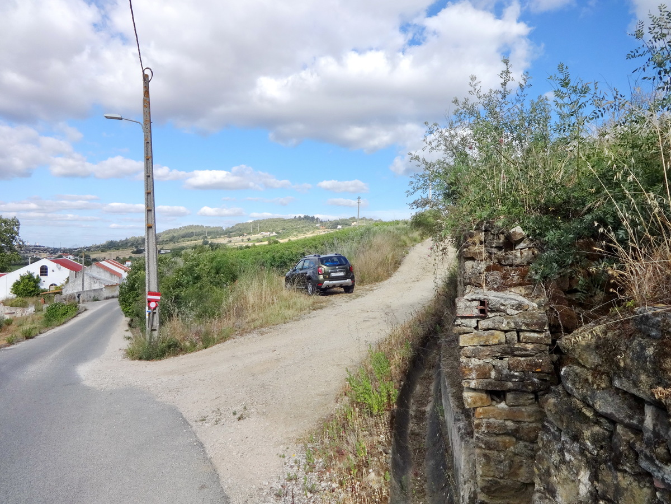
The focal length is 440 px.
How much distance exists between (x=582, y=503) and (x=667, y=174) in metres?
2.25

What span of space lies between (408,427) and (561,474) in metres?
3.83

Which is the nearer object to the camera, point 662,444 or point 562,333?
point 662,444

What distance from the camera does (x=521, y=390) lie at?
3445mm

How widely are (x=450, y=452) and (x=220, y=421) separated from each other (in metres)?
3.83

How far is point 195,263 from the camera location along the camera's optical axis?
18.4 meters

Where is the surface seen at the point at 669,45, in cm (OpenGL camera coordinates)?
(257, 159, -343)

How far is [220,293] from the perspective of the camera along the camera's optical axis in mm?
16250

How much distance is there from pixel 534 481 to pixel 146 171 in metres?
12.6

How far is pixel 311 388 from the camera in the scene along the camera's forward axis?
807 centimetres

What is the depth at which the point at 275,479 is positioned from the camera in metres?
5.14

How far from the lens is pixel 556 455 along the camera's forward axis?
2699 mm

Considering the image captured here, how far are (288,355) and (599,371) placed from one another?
8643mm

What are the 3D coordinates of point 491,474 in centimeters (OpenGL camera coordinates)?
(125, -177, -355)

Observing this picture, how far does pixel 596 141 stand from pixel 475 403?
2751 millimetres

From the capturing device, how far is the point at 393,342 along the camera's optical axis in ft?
28.3

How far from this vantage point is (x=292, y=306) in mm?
15844

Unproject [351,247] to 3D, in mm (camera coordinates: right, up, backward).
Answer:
(895, 228, -24125)

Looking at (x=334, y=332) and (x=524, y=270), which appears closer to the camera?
(x=524, y=270)

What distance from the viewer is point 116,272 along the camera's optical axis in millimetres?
78688

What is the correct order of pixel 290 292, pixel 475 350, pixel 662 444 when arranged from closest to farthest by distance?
pixel 662 444 < pixel 475 350 < pixel 290 292

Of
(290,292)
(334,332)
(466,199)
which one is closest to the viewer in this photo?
(466,199)
